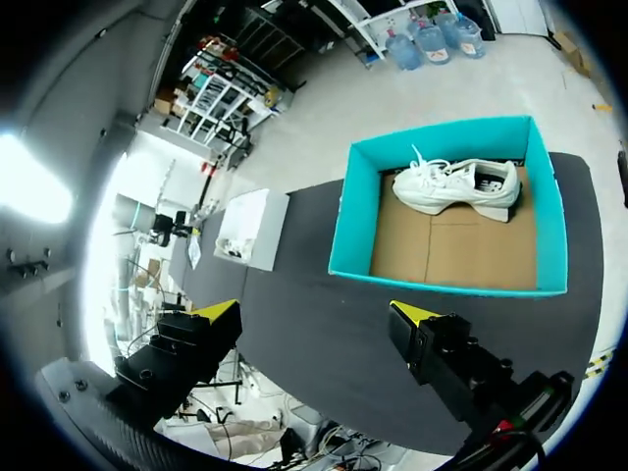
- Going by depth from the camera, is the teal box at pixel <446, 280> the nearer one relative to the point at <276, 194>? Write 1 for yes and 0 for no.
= 1
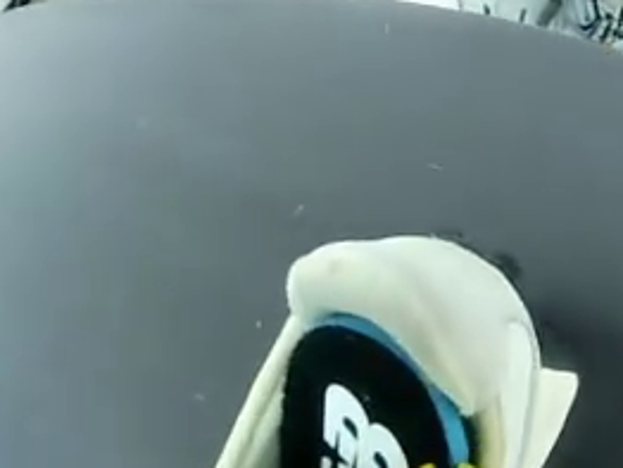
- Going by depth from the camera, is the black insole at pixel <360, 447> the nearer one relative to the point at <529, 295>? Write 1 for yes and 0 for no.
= 1
